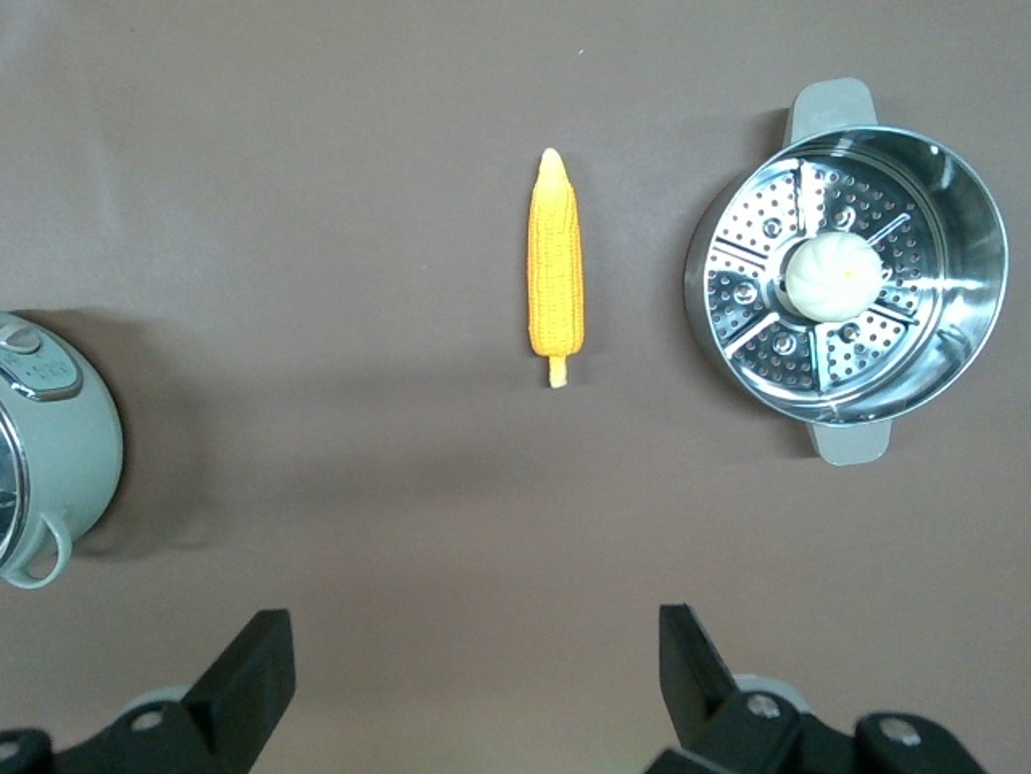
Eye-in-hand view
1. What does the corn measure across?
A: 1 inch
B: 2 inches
B
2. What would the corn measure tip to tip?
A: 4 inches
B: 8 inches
B
